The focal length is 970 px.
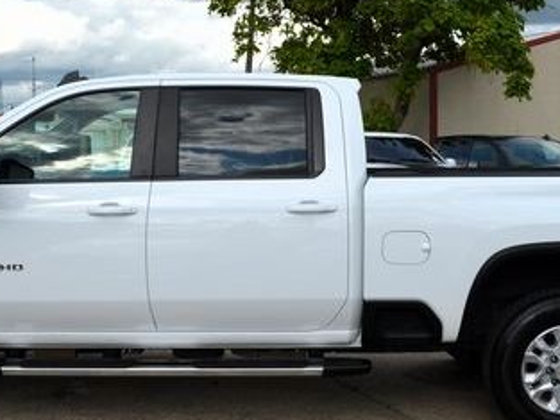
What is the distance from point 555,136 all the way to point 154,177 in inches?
960

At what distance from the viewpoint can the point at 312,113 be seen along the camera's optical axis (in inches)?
216

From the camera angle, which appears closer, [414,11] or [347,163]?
[347,163]

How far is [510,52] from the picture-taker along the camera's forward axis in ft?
68.3

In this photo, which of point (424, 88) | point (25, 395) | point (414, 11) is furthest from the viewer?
point (424, 88)

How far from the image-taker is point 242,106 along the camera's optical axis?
550 cm

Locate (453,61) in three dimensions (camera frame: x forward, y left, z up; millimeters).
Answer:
(26125, -4632, 3976)

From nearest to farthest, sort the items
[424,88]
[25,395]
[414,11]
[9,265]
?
1. [9,265]
2. [25,395]
3. [414,11]
4. [424,88]

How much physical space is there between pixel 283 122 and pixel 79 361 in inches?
69.0

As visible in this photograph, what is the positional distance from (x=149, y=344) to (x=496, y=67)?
16.9 meters

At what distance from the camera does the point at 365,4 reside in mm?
21261

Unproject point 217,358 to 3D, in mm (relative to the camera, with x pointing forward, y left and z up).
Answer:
(5483, 357, -842)

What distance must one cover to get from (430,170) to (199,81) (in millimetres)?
1393

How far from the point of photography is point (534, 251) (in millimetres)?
5278

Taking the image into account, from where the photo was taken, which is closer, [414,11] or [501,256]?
[501,256]

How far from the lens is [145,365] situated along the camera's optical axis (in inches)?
204

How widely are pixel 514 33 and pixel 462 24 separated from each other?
1.33m

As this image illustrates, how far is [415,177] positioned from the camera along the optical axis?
533cm

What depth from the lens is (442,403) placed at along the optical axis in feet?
20.2

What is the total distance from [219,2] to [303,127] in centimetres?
1776

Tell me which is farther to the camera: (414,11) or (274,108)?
(414,11)

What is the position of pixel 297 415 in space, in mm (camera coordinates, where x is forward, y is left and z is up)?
(5841, -106, -1238)

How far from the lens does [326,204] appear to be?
5222mm
